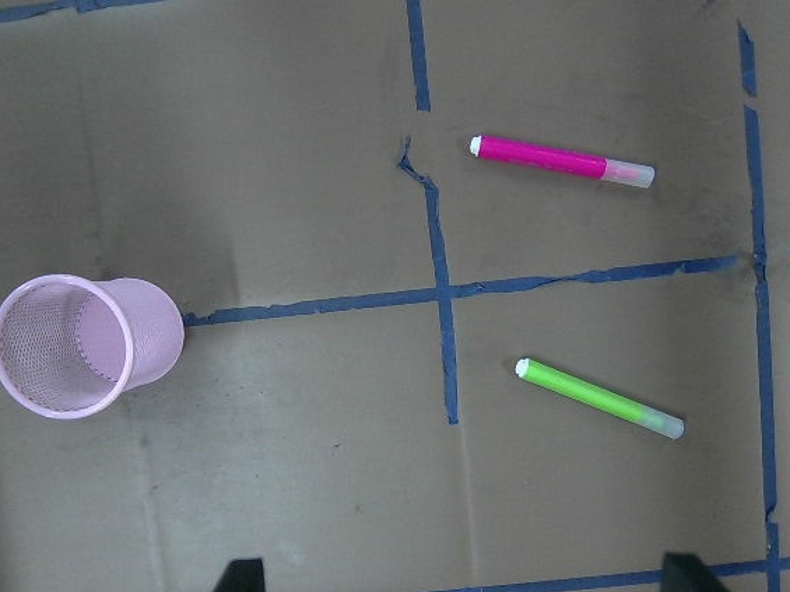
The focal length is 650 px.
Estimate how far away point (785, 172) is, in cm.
47.5
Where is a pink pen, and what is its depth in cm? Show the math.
Position in the image: (490, 147)
Edges: (470, 144), (653, 177)
Apparent size = √((653 - 470)² + (177 - 144)²) = 186 px
Physical size ≈ 13.5 cm
Depth = focal length · physical size / apparent size = 650 · 13.5 / 186 = 47.2 cm
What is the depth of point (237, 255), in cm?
48.7
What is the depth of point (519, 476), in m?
0.501
